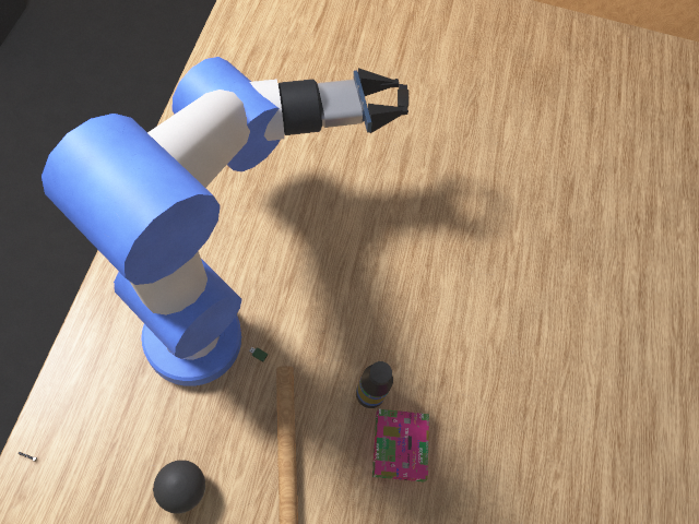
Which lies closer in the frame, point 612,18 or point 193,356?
point 193,356

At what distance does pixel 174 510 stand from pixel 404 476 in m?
0.307

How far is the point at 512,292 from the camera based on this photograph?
1066 mm

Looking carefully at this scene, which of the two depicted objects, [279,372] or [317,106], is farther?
[279,372]

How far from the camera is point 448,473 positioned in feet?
3.040

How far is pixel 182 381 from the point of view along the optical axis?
0.919 metres

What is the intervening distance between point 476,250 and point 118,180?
0.685m

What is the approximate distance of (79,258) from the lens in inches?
79.87

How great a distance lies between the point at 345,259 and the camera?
1.062m

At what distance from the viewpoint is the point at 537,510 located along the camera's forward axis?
916 mm

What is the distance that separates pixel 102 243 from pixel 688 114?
1.174 metres

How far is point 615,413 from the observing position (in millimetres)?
992

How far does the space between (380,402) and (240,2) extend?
2.772 feet

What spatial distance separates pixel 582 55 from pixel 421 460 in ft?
2.946

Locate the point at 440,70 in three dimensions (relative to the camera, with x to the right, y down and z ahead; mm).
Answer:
(178, -374, 1267)

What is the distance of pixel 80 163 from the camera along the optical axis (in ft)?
1.829

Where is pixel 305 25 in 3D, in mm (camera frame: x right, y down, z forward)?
(-88, -468, 1283)

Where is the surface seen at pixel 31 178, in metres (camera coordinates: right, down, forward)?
(-1.049, -0.275, 2.137)

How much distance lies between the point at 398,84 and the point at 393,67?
34.0 cm

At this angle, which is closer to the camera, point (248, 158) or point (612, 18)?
point (248, 158)

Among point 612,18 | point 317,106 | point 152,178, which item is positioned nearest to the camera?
point 152,178

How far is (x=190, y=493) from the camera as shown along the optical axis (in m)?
0.825

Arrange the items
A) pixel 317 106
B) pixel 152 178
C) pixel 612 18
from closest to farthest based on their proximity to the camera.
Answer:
pixel 152 178
pixel 317 106
pixel 612 18
